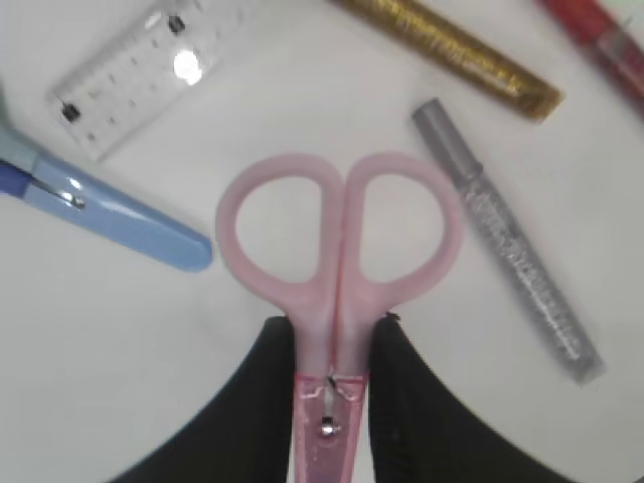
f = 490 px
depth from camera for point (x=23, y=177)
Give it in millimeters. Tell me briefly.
In camera coordinates, point (x=23, y=177) has a depth of 181 mm.

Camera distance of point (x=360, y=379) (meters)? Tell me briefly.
The camera sees point (x=360, y=379) at a depth of 0.116 m.

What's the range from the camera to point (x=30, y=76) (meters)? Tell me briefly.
In camera coordinates, point (x=30, y=76) has a depth of 0.182 m.

